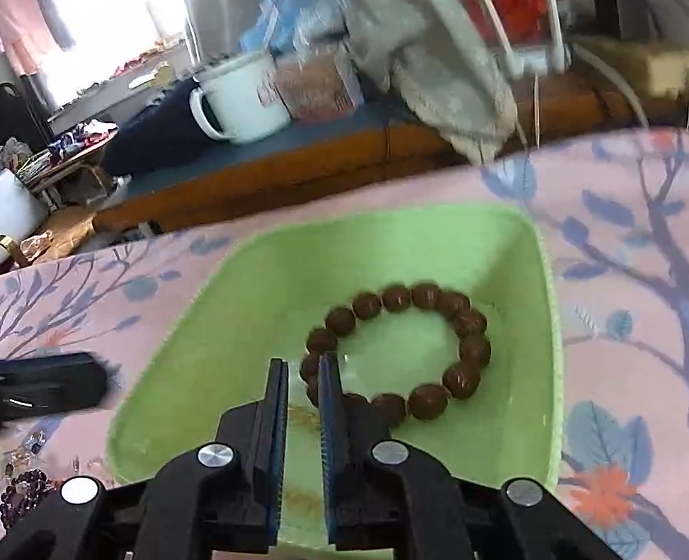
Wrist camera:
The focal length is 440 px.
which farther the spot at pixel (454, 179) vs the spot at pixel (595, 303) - The spot at pixel (454, 179).
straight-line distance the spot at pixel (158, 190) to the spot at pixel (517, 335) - 402 mm.
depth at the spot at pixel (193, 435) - 194 mm.
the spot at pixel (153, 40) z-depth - 1643 mm.
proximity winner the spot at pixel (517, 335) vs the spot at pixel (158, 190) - The spot at pixel (517, 335).
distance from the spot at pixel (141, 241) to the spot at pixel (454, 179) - 327 mm.
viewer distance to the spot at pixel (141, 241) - 435 mm.
